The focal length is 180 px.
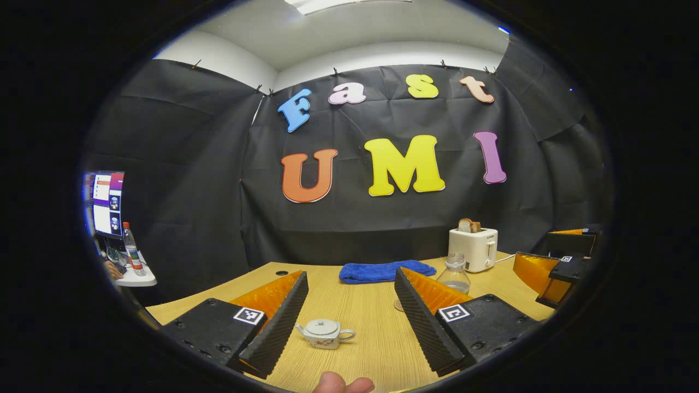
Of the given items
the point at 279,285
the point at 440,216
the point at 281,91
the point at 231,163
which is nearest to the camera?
the point at 279,285

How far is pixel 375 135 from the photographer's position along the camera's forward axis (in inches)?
29.85

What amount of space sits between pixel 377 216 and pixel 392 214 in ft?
0.21

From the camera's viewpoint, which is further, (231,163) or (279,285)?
(231,163)

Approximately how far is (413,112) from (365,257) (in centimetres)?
80.5

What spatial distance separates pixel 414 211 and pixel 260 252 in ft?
2.63

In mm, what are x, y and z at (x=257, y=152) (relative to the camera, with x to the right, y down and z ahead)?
(-543, -322, 882)

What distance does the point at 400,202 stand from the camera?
68.0 cm

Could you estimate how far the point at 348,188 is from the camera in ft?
2.46

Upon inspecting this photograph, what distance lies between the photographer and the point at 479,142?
1.948 ft

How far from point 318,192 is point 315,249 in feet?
0.95

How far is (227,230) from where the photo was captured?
2.389 ft

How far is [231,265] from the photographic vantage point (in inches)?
27.29

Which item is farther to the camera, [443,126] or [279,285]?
[443,126]

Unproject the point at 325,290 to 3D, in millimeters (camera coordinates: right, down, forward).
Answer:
(-74, 309, 459)

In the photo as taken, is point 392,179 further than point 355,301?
Yes

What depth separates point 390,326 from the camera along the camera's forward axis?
254 millimetres

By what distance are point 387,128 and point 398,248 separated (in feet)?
2.00

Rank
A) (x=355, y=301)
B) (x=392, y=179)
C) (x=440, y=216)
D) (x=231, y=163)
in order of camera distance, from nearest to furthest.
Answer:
(x=355, y=301)
(x=440, y=216)
(x=392, y=179)
(x=231, y=163)

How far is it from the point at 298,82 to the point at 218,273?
1547 millimetres

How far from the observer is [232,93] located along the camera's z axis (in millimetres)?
771

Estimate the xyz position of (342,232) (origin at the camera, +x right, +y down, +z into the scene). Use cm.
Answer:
(-3.4, 15.0, 71.1)

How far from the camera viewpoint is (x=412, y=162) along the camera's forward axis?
0.69 meters
